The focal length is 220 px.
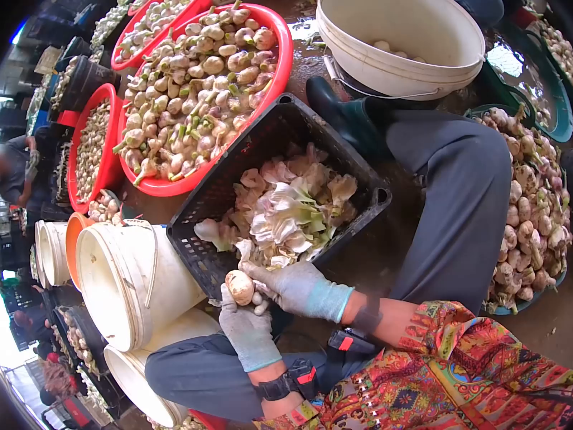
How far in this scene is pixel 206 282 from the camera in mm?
471

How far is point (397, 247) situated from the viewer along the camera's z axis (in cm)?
56.3

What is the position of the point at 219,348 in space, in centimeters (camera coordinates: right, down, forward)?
(-14.1, 26.9, 37.6)

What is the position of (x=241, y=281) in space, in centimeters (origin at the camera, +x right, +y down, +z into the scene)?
(-6.9, 9.8, 31.5)

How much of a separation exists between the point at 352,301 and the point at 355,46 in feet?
1.216

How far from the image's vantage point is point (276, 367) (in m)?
0.272

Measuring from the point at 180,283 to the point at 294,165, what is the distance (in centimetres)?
41.7

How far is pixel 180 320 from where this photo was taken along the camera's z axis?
2.171 feet

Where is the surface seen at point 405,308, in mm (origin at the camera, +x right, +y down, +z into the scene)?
(174, 138, 270)

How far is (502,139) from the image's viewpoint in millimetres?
175

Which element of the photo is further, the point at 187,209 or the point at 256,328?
the point at 187,209

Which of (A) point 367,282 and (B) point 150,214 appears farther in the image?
(B) point 150,214

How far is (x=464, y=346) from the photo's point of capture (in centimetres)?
17.1

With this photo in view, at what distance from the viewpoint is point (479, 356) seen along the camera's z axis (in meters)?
0.137

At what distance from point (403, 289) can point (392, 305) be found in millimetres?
46

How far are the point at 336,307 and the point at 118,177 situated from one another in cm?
120.8

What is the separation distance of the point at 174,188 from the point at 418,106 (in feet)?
1.865

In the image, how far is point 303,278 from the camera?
1.010 ft

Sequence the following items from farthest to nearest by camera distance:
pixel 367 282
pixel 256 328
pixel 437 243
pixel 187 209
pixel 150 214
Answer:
pixel 150 214, pixel 367 282, pixel 187 209, pixel 256 328, pixel 437 243

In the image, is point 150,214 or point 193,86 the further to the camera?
point 150,214

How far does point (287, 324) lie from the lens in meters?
0.561

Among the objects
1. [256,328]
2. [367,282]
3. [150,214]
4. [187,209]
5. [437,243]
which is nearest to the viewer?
[437,243]

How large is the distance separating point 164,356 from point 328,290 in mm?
325
